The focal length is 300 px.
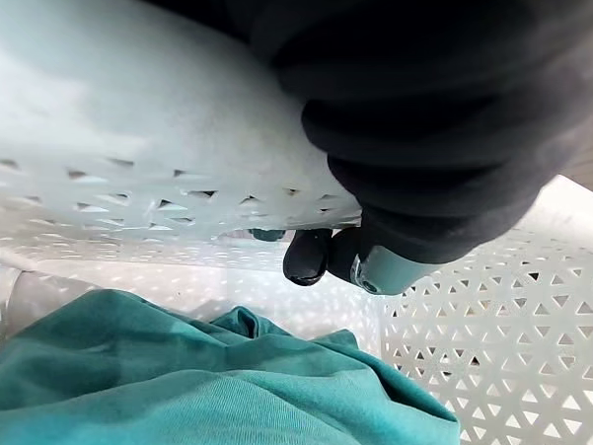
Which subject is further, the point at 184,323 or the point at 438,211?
the point at 184,323

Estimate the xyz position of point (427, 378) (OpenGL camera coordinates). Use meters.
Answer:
(0.098, -0.116, -0.219)

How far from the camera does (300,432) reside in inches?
3.81

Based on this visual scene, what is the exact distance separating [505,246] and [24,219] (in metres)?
0.209

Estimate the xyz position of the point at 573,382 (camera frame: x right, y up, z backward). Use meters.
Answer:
(0.149, -0.086, -0.155)

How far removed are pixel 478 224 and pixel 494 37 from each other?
41 millimetres

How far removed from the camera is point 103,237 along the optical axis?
0.144 meters

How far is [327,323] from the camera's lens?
0.266 m

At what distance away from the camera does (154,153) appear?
70 mm

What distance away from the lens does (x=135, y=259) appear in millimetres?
206

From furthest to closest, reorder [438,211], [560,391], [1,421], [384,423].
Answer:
[560,391] > [384,423] > [1,421] > [438,211]

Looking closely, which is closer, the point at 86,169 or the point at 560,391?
the point at 86,169

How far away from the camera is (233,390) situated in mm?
103

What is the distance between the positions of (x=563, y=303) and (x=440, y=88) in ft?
0.629

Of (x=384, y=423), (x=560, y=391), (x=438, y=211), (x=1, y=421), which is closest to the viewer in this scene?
(x=438, y=211)

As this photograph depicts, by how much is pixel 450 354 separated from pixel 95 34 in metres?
0.252

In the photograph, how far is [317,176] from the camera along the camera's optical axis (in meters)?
0.083

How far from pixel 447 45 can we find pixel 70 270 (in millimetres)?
244

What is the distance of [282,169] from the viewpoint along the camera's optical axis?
7.9cm

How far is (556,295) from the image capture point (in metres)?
0.171

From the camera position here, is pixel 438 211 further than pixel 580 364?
No

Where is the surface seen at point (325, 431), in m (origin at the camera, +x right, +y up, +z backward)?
(0.010, -0.071, -0.100)

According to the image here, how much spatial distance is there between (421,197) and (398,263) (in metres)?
0.039
